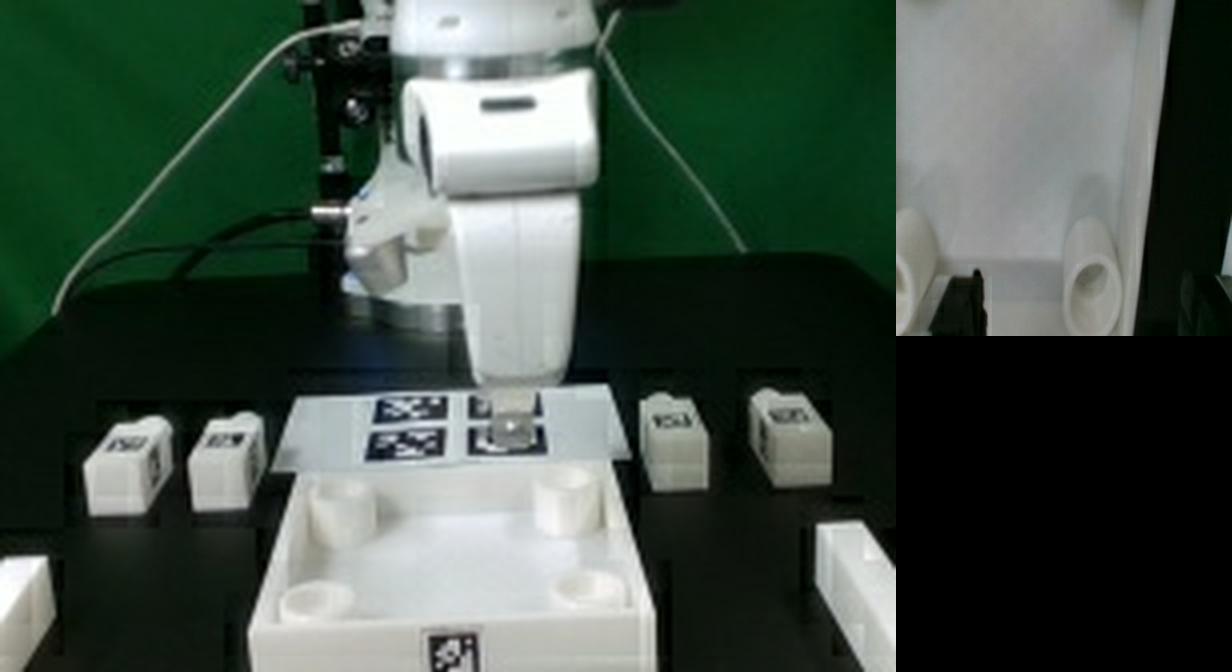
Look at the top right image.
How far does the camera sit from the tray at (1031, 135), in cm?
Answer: Maybe 16.4 cm.
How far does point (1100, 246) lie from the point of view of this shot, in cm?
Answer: Close to 15.8 cm.
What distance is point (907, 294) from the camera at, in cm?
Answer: The camera is 15.7 cm from point (907, 294).
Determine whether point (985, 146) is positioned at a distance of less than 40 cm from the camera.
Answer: yes
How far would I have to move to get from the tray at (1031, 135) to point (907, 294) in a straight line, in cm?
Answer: Looks like 10.1 cm.
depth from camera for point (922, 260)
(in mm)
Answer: Roughly 159 mm.
